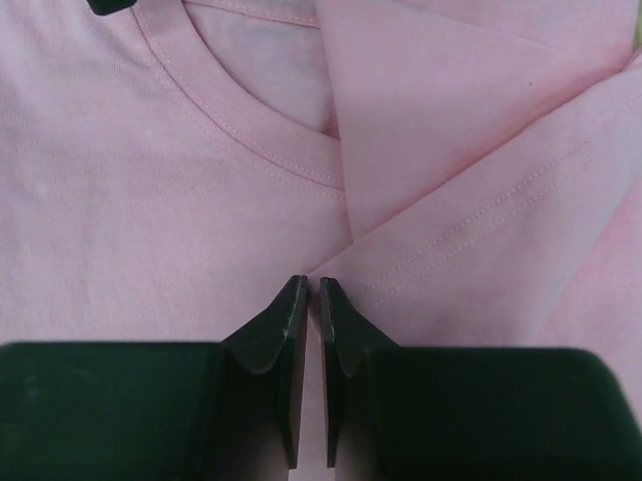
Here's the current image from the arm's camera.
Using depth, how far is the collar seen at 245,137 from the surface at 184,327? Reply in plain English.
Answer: A string stretched from the collar seen at 245,137 to the surface at 184,327 would measure 0.074 m.
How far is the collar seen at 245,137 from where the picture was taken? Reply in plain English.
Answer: The depth of the collar seen at 245,137 is 0.148 m.
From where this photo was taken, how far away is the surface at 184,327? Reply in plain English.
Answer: Along the camera's viewing axis, the surface at 184,327 is 0.151 m out.
